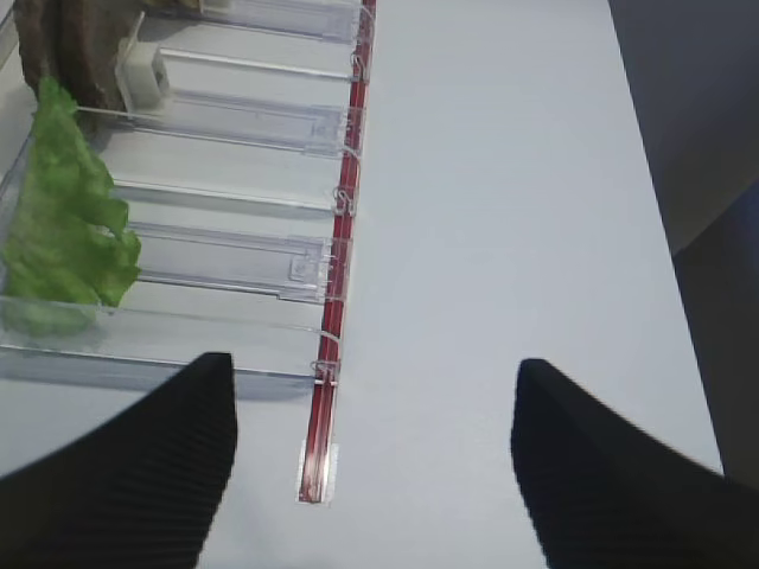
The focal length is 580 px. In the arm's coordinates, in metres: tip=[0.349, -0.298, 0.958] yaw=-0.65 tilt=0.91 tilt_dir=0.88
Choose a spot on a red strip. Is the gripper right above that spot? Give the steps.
Red strip: pixel (338, 308)
Going straight down, the gripper lands at: (359, 505)
Offset right in the image ~ -0.012 m
Offset up in the image ~ 0.099 m
Image right, in the arm's axes = (cos(yaw), sin(yaw)) = (cos(-0.65), sin(-0.65)) = (0.796, -0.605)
Image up, in the arm's axes = (-sin(yaw), cos(yaw)) = (0.605, 0.796)
Move = offset right * image right + offset up * image up = -0.012 * (0.796, -0.605) + 0.099 * (0.605, 0.796) = (0.050, 0.086) m
Target = tip + move = (0.349, -0.298) + (0.050, 0.086) = (0.399, -0.212) m
Length of the move = sqrt(0.050**2 + 0.086**2) = 0.099 m
Lined up (within 0.02 m)? 0.099 >= 0.02, so no
